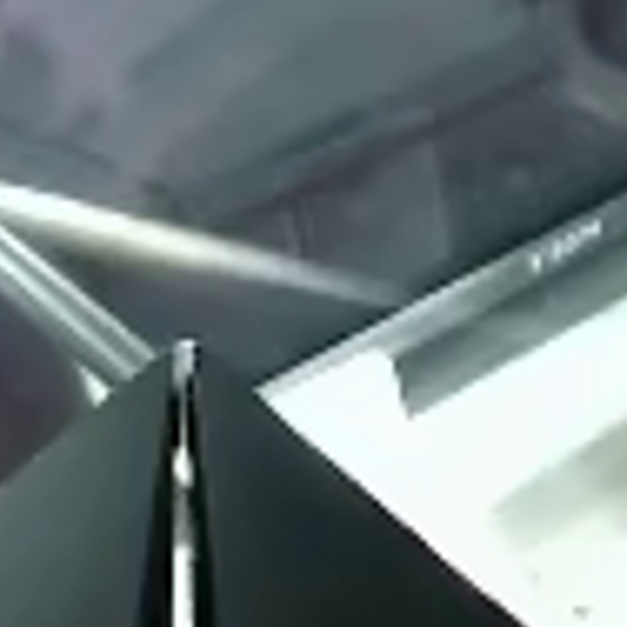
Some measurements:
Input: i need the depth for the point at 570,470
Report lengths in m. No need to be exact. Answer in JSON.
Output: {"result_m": 0.53}
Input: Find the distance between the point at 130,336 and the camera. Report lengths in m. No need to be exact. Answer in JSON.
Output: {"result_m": 0.42}
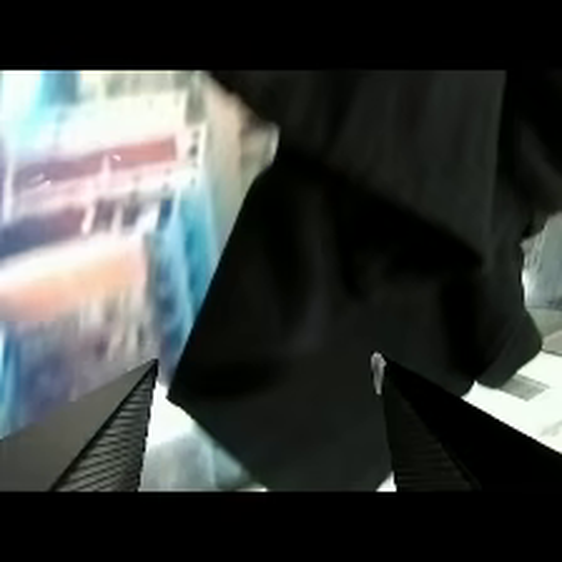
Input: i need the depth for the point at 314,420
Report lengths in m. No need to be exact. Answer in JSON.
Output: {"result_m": 0.26}
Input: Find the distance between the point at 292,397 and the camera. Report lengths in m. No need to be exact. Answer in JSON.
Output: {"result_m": 0.24}
